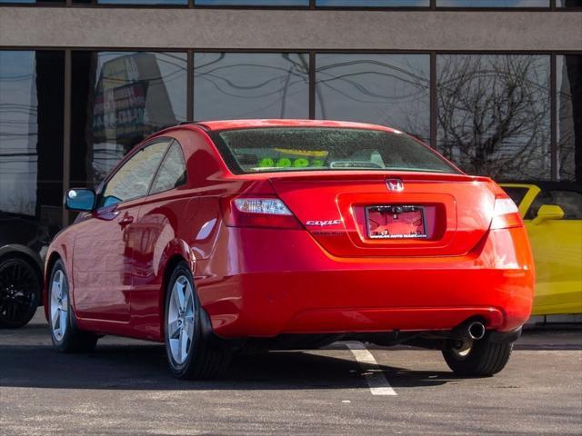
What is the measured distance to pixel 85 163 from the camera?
1820cm

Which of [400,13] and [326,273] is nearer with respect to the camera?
[326,273]

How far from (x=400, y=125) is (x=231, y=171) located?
10571 mm

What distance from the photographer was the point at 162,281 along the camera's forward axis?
27.5 feet

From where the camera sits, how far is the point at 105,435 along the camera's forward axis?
238 inches

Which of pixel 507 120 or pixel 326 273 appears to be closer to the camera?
pixel 326 273

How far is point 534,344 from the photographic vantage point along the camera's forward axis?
11383mm

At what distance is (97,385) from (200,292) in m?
0.85

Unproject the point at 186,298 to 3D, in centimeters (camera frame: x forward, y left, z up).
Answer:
(811, 59, -46)

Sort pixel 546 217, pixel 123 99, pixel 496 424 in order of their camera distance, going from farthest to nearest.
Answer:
pixel 123 99 > pixel 546 217 > pixel 496 424

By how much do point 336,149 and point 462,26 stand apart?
34.3ft

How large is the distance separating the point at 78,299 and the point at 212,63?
8.99 m

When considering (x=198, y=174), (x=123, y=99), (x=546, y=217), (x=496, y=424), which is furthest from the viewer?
(x=123, y=99)

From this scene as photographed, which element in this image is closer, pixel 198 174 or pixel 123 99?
pixel 198 174

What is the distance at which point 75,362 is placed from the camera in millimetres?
9516

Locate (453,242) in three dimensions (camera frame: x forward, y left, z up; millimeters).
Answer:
(7688, -879, -135)

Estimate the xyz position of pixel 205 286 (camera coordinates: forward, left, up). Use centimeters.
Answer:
(773, 46, -37)

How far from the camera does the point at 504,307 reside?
7.80 m

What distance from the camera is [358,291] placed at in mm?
7504

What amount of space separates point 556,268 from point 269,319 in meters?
5.66

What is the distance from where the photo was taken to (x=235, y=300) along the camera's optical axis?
7.54 metres

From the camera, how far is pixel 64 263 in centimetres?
1025

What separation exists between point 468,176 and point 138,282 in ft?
7.19
